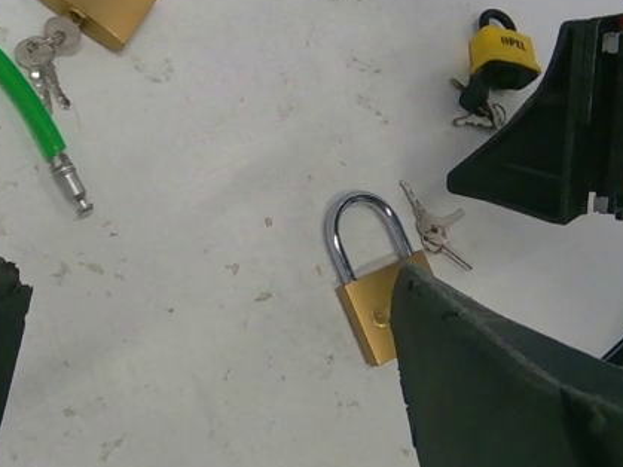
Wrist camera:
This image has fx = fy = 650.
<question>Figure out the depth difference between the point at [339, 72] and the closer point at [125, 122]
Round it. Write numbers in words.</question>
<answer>Four inches</answer>
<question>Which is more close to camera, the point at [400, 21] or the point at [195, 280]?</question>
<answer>The point at [195, 280]</answer>
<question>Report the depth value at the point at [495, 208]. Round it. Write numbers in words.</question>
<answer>Nineteen inches</answer>
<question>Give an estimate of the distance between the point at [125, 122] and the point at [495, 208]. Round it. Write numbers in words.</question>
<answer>Eleven inches</answer>
